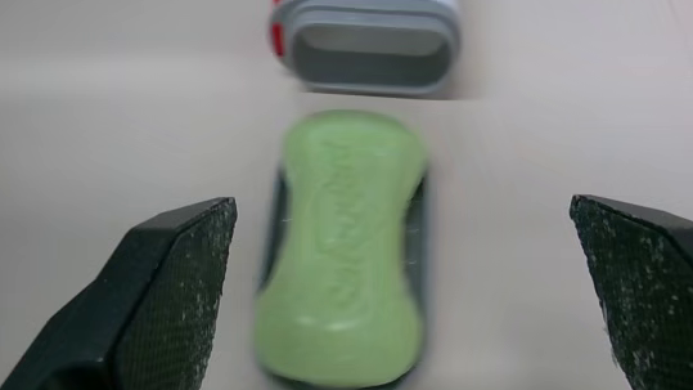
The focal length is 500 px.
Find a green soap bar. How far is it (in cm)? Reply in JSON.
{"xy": [338, 321], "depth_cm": 13.4}
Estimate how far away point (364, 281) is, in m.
0.140
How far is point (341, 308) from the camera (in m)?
0.135
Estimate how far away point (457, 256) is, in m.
0.157
